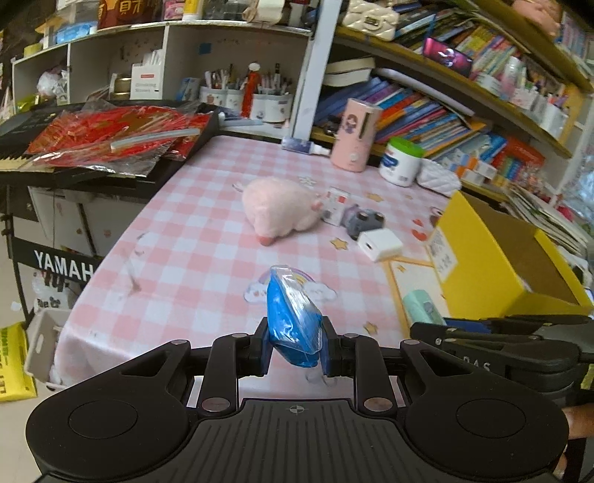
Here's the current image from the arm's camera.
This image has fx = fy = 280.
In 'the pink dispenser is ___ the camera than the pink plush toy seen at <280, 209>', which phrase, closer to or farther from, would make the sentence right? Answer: farther from
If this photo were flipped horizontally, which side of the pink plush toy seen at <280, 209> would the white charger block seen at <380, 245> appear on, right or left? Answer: left
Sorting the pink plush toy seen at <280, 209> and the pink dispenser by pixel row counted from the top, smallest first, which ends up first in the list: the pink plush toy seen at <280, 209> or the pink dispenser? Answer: the pink dispenser
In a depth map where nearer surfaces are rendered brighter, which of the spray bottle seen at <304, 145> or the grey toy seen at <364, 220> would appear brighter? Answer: the grey toy
